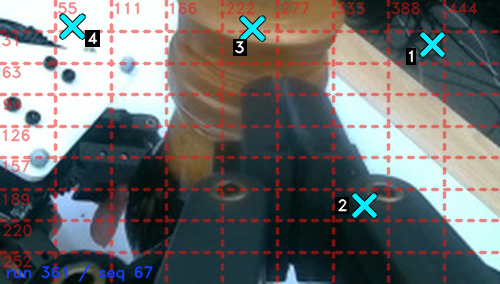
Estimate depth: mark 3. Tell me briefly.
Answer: Maybe 9.0 cm.
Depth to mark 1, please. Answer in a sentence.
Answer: The camera is 173.5 cm from mark 1.
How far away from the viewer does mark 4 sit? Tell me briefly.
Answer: 43.4 cm or so.
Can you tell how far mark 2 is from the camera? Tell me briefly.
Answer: Somewhere near 6.8 cm.
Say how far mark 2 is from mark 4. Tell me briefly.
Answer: Best guess: 42.9 cm.
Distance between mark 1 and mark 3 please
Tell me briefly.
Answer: approx 181.6 cm
